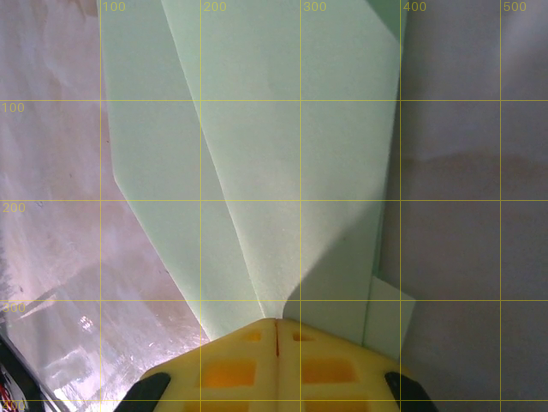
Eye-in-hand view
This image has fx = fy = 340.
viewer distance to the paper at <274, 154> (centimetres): 7.9
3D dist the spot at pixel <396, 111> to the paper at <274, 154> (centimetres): 2.9
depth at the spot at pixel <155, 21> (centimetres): 9.2
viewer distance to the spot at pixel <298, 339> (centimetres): 8.0
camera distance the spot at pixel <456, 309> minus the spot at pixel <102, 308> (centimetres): -10.1
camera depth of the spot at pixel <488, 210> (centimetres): 5.7
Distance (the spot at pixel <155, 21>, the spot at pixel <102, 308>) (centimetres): 13.5
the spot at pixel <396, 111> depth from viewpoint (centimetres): 6.1
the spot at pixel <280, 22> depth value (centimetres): 6.9
